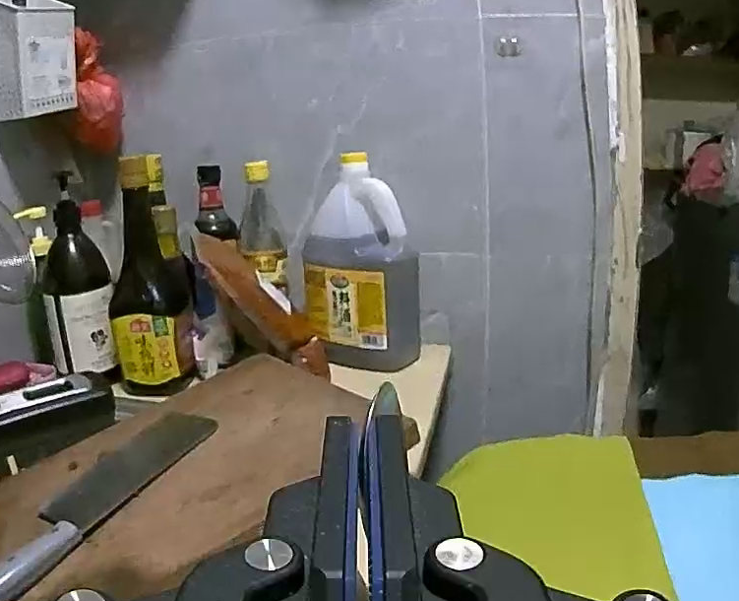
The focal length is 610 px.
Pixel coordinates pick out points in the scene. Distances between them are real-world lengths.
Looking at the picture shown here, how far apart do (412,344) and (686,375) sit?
3.391 ft

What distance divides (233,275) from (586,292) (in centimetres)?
43.6

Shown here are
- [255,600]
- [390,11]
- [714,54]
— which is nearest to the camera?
[255,600]

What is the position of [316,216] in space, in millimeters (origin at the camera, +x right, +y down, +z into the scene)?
(-64, -101, 723)

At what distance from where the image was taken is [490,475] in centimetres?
48.6

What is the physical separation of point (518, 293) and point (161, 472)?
1.599 feet

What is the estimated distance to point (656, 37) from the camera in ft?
5.66

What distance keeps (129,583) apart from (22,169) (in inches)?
22.90

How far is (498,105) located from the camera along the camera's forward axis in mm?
697

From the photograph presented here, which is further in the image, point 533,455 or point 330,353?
point 330,353

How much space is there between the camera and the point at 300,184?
0.77 meters

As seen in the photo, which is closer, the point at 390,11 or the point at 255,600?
the point at 255,600

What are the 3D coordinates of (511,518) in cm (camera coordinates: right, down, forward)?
(10.6, 16.3, 42.3)

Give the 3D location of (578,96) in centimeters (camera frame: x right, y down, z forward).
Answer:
(25.5, -24.6, 67.5)

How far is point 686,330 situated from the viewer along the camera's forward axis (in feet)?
4.60

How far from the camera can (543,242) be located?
2.403 feet

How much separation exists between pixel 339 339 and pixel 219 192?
0.25 meters

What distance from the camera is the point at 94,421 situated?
26.6 centimetres

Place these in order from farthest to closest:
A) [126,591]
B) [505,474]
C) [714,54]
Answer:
[714,54] → [505,474] → [126,591]

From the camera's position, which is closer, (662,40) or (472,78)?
(472,78)

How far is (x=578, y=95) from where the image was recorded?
0.68 m

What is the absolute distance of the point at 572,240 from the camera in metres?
0.72

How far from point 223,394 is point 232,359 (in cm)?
12.5
